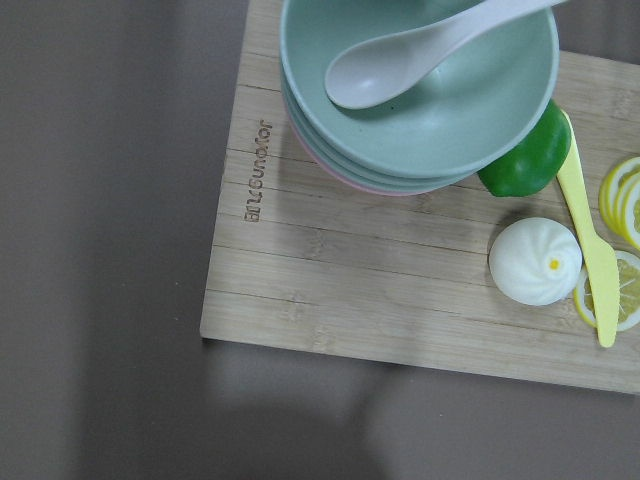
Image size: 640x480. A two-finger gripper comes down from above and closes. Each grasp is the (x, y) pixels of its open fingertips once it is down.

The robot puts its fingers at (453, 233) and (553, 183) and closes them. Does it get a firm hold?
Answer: No

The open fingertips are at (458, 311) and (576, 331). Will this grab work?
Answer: No

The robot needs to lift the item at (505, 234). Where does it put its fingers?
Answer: [[520, 317], [535, 203]]

